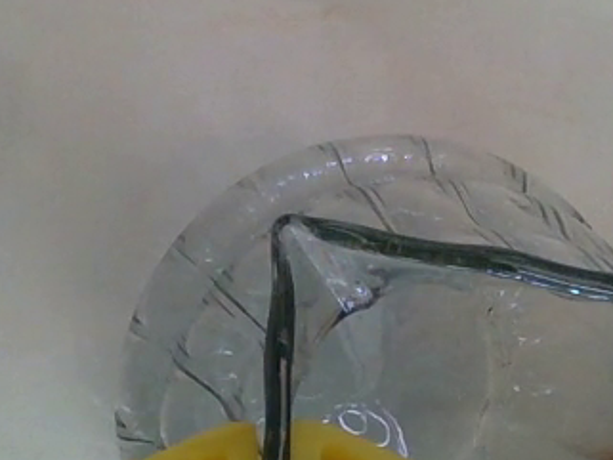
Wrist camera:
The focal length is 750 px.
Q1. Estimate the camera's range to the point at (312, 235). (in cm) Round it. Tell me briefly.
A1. About 15cm from the camera.

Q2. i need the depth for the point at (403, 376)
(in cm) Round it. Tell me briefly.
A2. The depth is 16cm.

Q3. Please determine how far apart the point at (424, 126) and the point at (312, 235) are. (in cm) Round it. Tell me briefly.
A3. I'd say 5cm.

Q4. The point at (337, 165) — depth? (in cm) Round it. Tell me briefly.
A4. Looks like 18cm.

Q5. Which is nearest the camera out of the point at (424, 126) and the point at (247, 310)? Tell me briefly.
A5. The nearer one is the point at (247, 310).

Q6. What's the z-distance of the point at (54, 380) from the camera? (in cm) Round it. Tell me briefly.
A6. Close to 16cm.

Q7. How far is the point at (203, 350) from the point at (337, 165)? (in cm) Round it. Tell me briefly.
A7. Roughly 6cm.

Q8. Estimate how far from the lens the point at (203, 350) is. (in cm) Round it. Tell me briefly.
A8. Its depth is about 15cm.

